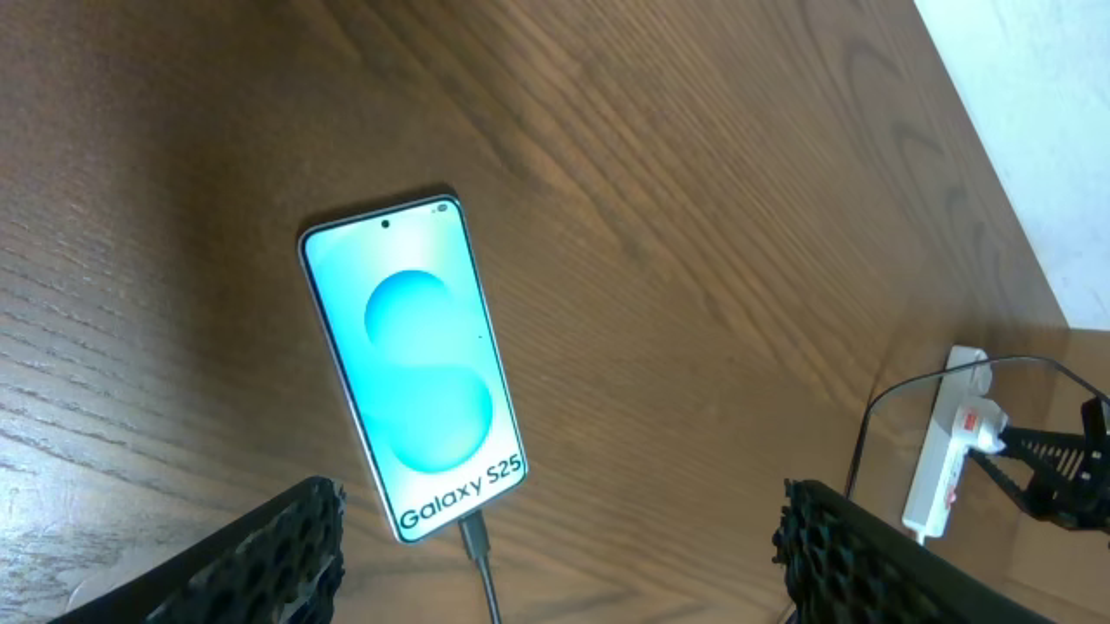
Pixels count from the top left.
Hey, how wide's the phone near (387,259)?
about 68 mm
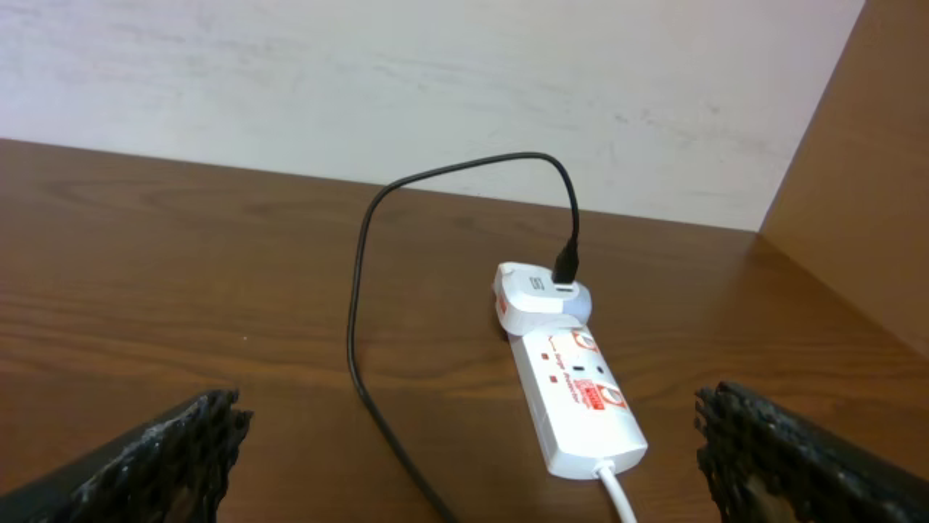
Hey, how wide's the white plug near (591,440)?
about 58 mm
